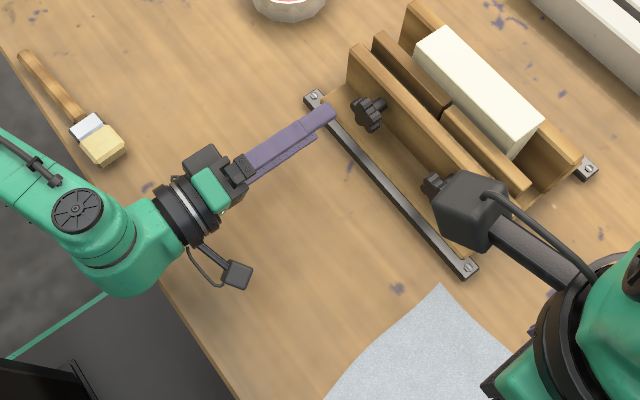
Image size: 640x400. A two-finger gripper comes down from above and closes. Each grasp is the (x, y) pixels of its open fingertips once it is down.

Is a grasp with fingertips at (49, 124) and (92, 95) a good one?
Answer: Yes

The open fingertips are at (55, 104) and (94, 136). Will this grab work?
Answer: No

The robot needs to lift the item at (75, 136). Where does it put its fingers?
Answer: [[54, 115], [82, 97]]

